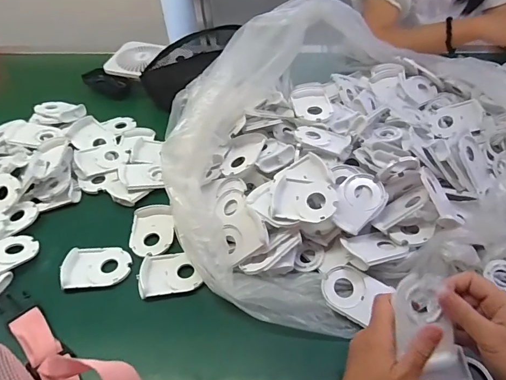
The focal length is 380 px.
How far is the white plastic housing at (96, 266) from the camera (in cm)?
49.3
